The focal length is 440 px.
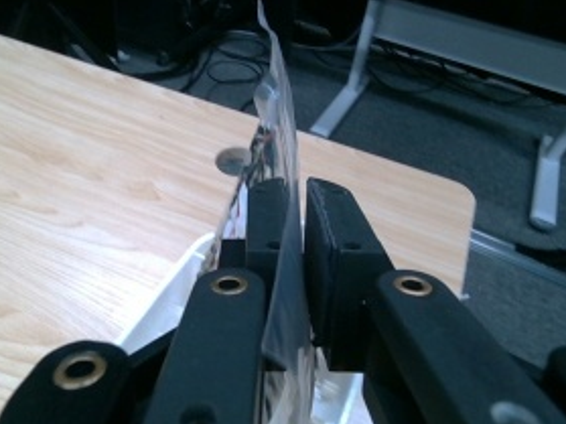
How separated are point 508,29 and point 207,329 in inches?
64.02

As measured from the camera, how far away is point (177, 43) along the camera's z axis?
170.8 centimetres

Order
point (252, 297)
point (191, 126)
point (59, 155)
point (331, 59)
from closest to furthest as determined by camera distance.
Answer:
1. point (252, 297)
2. point (59, 155)
3. point (191, 126)
4. point (331, 59)

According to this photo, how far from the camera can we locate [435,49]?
153.5cm

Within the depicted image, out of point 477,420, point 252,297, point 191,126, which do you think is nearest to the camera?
point 477,420

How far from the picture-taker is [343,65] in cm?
189.6

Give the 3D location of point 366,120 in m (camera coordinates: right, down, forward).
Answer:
(0.304, -0.338, 1.641)

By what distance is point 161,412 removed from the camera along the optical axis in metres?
0.048

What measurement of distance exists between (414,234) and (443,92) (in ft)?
5.156

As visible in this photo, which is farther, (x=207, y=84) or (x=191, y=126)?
(x=207, y=84)

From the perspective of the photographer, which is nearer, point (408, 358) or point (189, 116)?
point (408, 358)

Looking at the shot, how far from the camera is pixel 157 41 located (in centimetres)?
170.0

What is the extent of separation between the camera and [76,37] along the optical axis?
1.511 metres

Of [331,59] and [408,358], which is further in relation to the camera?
[331,59]

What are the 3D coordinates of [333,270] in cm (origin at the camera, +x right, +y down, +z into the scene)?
(0.9, 1.1, 8.0)

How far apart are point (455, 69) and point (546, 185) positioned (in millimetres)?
723

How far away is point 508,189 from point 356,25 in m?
0.961

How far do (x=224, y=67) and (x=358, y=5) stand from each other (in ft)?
2.080

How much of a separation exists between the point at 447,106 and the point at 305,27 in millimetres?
754

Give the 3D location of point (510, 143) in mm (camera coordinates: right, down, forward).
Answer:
(822, -252, 1642)

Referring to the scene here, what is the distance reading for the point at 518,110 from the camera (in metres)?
1.791

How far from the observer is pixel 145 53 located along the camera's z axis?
5.767ft

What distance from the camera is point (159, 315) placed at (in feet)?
1.028
